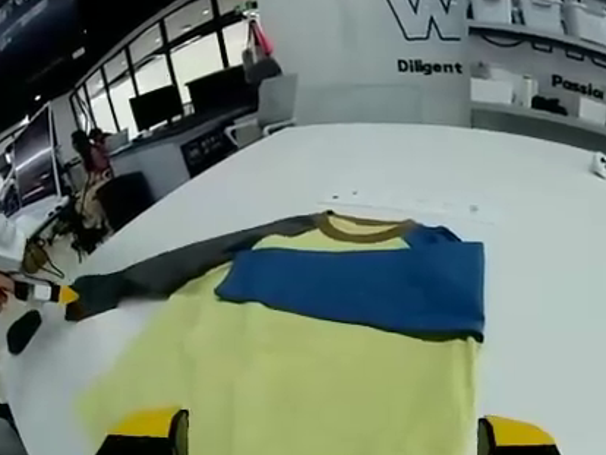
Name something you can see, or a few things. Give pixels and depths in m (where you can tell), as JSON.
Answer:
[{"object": "white table", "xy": [543, 247], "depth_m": 0.314}, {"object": "sleeve", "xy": [170, 269], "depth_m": 0.397}, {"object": "blue chest band", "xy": [375, 284]}]

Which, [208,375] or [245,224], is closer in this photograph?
[208,375]

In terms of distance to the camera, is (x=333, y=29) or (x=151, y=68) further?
(x=151, y=68)

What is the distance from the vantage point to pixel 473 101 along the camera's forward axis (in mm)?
1608

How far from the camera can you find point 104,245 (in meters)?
0.60

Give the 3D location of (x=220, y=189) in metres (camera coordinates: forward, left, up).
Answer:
(0.695, 0.191, 0.091)

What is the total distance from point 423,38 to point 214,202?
2.38 m

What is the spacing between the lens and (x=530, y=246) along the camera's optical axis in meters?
0.32

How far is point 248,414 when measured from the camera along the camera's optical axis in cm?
21.2

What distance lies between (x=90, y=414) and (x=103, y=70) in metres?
6.22

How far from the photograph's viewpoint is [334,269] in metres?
0.35

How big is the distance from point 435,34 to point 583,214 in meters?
2.33

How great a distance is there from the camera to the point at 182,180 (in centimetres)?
220.9

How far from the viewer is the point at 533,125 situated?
5.729ft

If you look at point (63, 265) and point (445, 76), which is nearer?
point (445, 76)

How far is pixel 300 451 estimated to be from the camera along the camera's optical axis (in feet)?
0.59

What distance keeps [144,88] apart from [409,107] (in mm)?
4659

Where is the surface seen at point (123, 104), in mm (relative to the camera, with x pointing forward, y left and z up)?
(4453, 3130, 2268)
